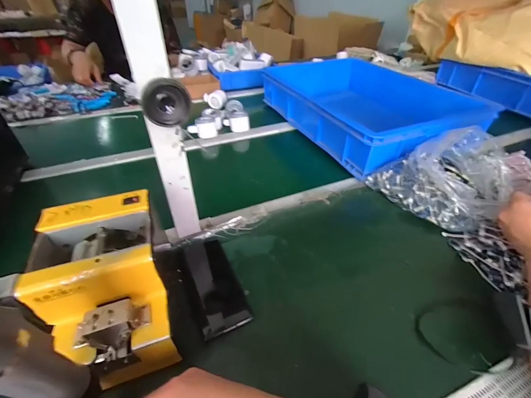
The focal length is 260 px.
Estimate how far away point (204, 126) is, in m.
0.76
